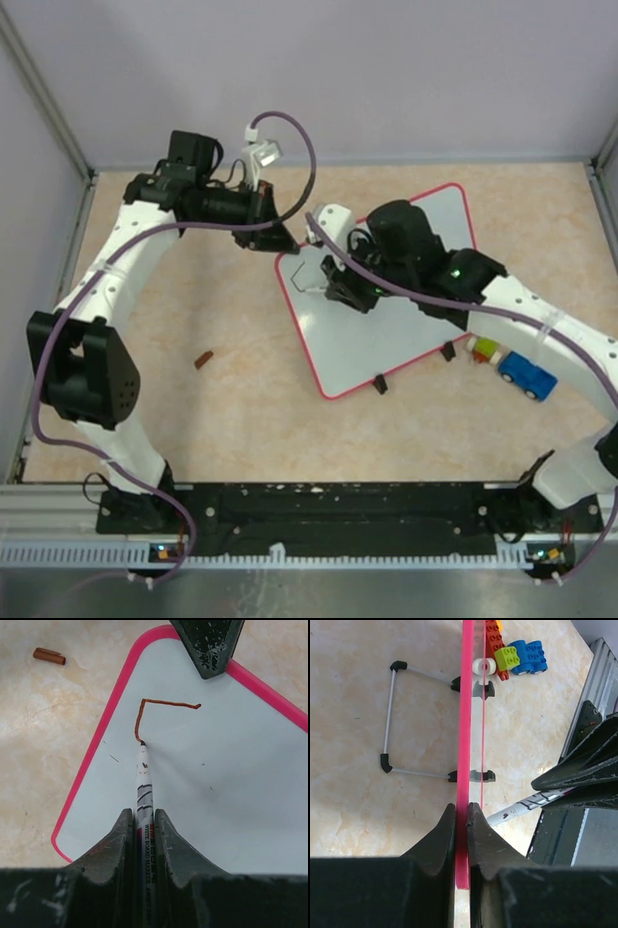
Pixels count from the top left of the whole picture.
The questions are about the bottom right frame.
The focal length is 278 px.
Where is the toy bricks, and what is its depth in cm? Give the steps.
Pixel: (514, 655)
Opposite edges: (504, 646), (510, 669)
Size in pixels = sqrt((510 - 504)^2 + (669 - 646)^2) = 24 px
Real size ≈ 3.7 cm
Distance from the camera = focal length * real size / size in pixels = 278 * 3.7 / 24 = 42.9 cm
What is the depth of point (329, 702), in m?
0.333
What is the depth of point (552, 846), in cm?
53.8
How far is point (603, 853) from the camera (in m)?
0.632
